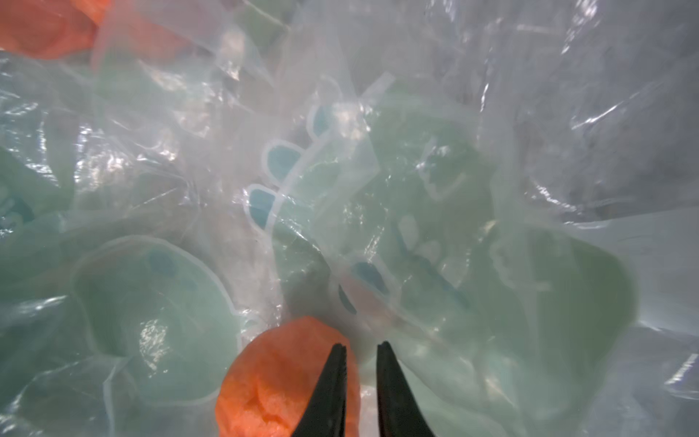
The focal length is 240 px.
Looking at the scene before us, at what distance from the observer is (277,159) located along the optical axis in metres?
0.133

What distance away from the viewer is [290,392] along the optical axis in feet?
0.352

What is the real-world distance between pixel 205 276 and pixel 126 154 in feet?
0.261

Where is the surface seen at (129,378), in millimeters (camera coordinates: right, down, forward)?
(-154, 102, 166)

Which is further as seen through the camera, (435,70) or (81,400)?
(81,400)

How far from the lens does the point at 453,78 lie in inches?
4.98

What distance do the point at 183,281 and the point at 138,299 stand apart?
34 mm

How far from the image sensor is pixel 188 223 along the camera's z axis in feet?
0.483

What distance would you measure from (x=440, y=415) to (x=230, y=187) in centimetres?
17.4

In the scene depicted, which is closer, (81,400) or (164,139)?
(164,139)

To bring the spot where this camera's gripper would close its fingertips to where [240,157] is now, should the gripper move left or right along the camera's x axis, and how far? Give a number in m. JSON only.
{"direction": "left", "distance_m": 0.064}

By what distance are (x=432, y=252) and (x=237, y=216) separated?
11.2 cm

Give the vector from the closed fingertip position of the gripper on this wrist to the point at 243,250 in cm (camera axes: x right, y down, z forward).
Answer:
(-6.8, -3.2, 5.2)

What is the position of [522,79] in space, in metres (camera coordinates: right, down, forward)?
(0.085, -0.064, 0.123)

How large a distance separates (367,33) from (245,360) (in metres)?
0.165

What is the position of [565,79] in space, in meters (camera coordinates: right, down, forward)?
(0.104, -0.063, 0.121)

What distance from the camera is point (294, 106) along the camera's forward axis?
13.0 centimetres

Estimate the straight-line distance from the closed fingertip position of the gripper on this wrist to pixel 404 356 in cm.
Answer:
6.2

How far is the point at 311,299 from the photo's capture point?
14.6cm

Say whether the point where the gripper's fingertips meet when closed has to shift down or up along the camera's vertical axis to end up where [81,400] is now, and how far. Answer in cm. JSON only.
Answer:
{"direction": "down", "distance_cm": 6.3}

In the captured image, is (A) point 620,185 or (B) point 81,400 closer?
(A) point 620,185

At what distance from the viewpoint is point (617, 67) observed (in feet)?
0.388

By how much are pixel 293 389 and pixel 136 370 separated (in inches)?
5.38

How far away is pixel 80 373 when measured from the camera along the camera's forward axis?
0.534ft

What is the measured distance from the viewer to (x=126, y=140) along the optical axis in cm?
14.1
